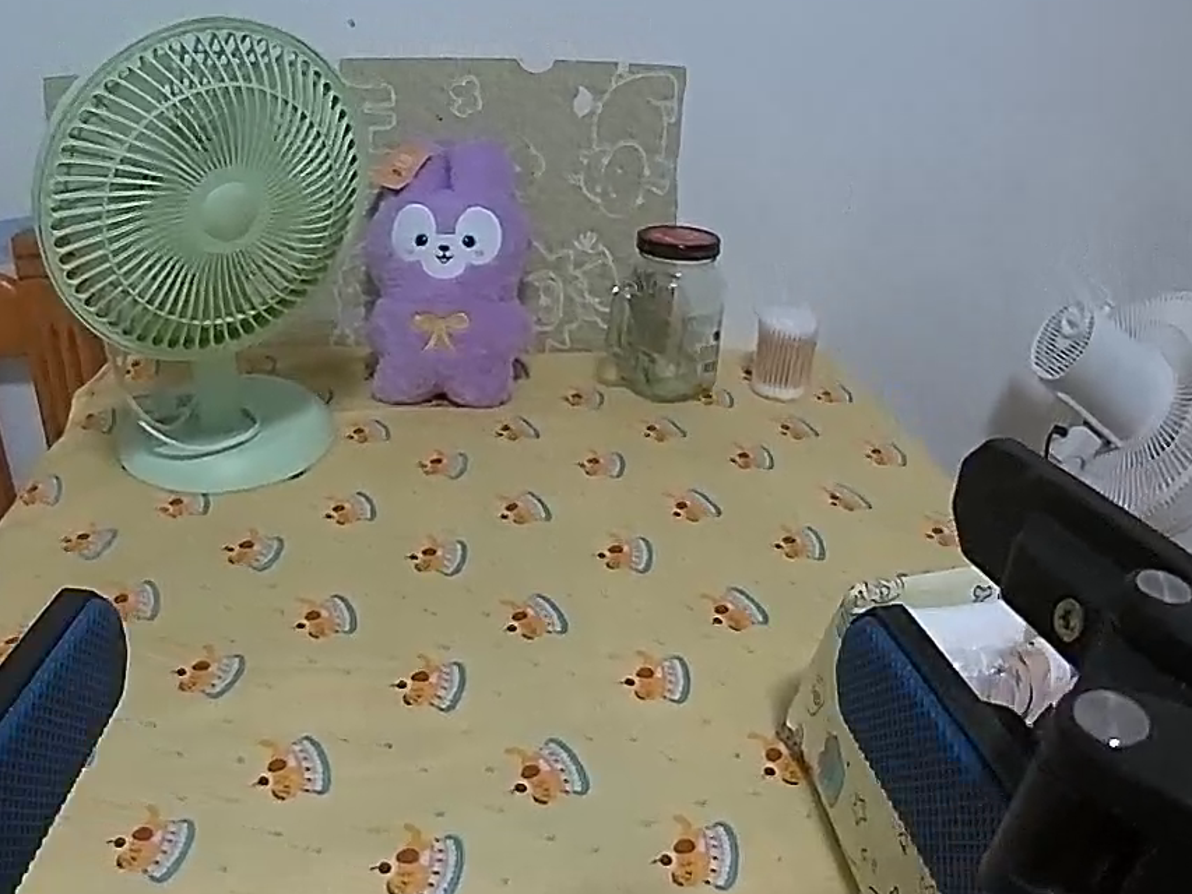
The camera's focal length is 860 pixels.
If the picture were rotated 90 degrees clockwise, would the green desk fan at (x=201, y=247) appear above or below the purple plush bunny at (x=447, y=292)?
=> above
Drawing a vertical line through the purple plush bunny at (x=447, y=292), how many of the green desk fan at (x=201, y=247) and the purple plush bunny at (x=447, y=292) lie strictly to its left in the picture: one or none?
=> one
